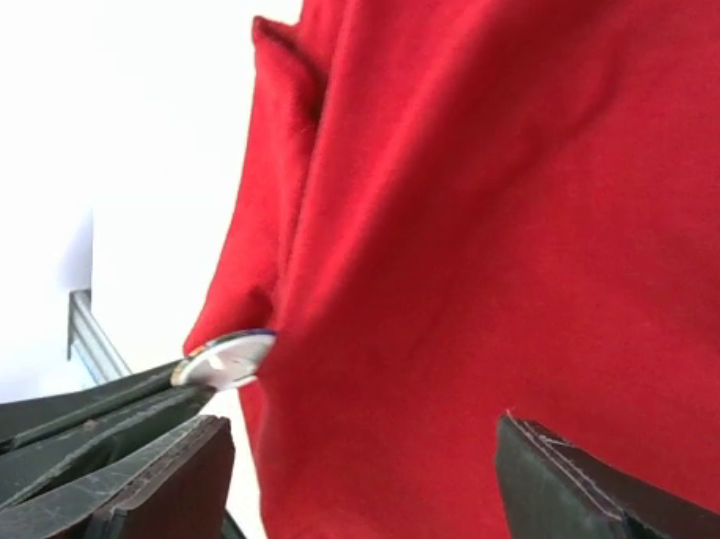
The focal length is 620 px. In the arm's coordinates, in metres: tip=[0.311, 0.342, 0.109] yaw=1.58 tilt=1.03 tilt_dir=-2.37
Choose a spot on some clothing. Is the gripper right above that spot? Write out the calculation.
Clothing: at (555, 187)
Spot straight below the gripper: (580, 343)
Gap right in the picture ≈ -0.013 m
Gap up in the picture ≈ 0.054 m
Picture right, in the arm's axes = (cos(yaw), sin(yaw)) = (cos(1.58), sin(1.58)) = (-0.009, 1.000)
Picture up, in the arm's axes = (-sin(yaw), cos(yaw)) = (-1.000, -0.009)
Move = gap right × picture right + gap up × picture up = -0.013 × (-0.009, 1.000) + 0.054 × (-1.000, -0.009) = (-0.054, -0.013) m
Target = tip + move = (0.311, 0.342) + (-0.054, -0.013) = (0.257, 0.329) m
Distance to move = √((-0.054)² + (-0.013)²) = 0.056 m
Lined up (within 0.02 m)? 0.056 ≥ 0.02, so no
